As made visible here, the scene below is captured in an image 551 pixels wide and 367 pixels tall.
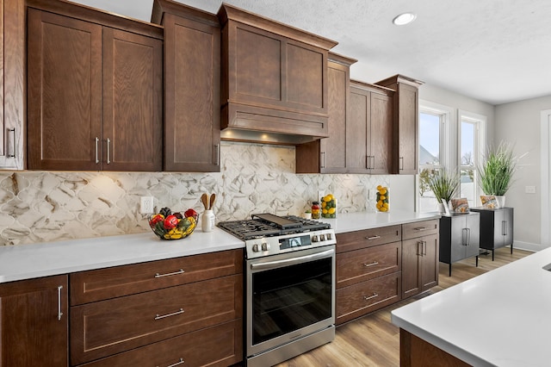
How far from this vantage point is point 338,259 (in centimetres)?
230

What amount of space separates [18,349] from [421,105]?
468cm

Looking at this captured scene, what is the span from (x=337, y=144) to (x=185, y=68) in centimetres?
155

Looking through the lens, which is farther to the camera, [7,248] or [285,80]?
[285,80]

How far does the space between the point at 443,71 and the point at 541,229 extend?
3.45m

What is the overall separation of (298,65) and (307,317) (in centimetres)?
201

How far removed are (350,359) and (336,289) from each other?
492 mm

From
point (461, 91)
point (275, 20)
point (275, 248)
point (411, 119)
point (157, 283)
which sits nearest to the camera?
point (157, 283)

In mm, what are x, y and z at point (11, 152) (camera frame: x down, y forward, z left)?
(-159, 1433, 1374)

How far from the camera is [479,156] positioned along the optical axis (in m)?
5.10

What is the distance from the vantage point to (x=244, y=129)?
2182 mm

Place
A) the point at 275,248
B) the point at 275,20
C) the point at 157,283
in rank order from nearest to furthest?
the point at 157,283 → the point at 275,248 → the point at 275,20

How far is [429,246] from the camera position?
3.01 metres

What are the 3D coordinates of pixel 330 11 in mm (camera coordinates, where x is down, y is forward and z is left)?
(-1435, 2299, -457)

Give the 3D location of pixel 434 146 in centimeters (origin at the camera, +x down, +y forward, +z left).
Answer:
(-58, 429, -247)

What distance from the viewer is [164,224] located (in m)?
1.82

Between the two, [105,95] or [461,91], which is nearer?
[105,95]

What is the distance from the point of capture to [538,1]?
7.17 feet

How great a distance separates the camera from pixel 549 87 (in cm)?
428

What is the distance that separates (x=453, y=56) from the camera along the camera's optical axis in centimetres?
318

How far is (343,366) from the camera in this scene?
6.37 ft

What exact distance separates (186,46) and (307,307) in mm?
2107
